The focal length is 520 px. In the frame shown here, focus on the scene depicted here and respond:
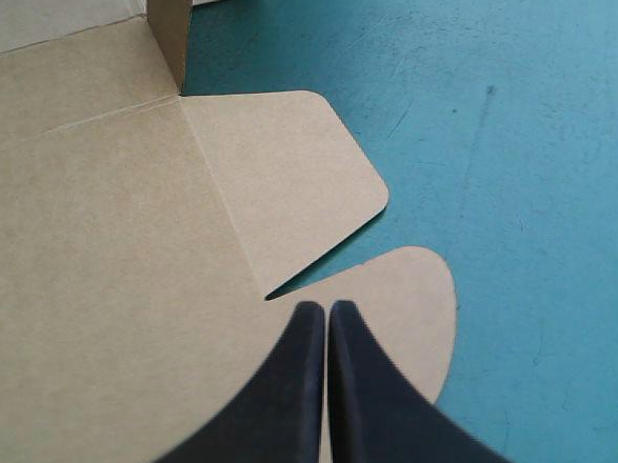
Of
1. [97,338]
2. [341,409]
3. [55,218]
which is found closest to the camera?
[341,409]

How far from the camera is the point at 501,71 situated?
396mm

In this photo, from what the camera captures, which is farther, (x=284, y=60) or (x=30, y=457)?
(x=284, y=60)

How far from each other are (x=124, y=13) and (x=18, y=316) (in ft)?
0.884

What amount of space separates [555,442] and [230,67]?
32.1 centimetres

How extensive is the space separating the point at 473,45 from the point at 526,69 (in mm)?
47

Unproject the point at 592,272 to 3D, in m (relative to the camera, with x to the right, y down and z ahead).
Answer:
(0.162, 0.023, 0.298)

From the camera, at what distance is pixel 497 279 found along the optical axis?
296mm

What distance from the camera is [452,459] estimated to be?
64 mm

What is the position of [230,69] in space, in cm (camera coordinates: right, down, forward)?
(-6.1, -12.4, 39.4)

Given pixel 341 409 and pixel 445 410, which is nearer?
pixel 341 409

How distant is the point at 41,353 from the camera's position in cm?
26.5

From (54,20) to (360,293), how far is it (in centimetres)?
33.9

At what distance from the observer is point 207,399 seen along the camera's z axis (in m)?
0.253

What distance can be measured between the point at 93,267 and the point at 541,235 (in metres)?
0.260

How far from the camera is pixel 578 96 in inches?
14.96

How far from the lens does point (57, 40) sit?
0.404m

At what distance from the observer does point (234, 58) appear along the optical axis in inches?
15.82

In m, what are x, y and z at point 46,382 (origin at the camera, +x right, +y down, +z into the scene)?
(-0.124, 0.071, 0.256)

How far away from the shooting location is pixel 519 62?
1.317 ft

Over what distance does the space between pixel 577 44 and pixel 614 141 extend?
0.108m

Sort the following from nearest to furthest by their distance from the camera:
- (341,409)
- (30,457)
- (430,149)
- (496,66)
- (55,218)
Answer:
(341,409)
(30,457)
(55,218)
(430,149)
(496,66)

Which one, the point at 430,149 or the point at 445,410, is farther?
the point at 430,149
